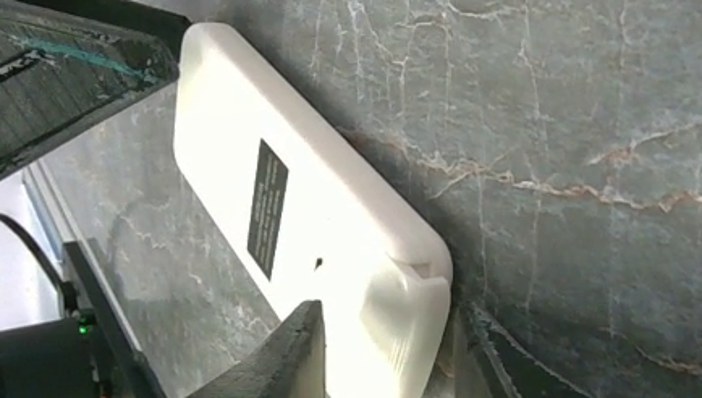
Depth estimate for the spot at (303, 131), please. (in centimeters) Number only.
17.8
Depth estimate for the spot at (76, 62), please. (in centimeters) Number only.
19.8
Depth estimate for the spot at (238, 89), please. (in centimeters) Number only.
19.9
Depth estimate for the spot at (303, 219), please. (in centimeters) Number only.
17.4
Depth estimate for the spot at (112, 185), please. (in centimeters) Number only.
40.7
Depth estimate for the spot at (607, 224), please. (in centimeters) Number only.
11.7
